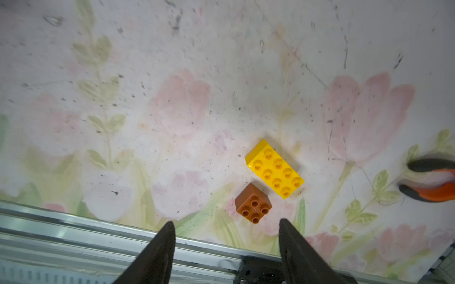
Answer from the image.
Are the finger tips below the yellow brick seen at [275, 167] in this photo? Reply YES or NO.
YES
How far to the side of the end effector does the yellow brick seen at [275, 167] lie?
right by 5.2 cm
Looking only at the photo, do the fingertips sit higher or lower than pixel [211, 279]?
higher
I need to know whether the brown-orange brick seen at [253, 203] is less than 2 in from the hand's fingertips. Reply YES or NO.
NO
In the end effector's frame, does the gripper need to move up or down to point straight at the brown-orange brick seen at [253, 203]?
down
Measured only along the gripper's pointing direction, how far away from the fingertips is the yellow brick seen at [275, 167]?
8.0 cm
